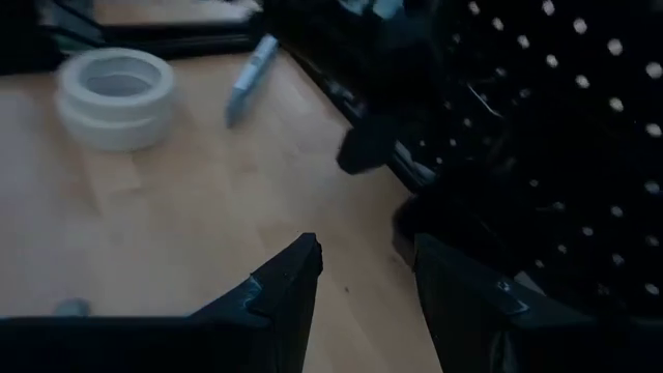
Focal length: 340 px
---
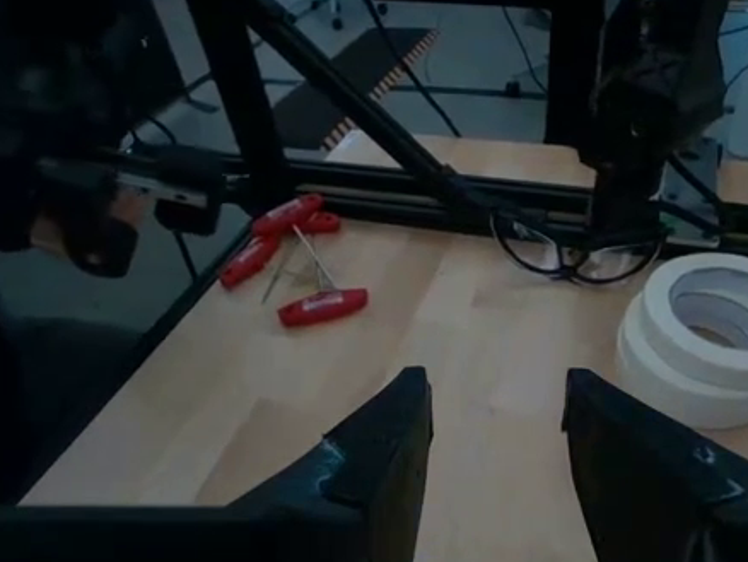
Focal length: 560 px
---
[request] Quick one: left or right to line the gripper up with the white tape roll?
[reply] right
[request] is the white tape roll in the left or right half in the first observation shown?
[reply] left
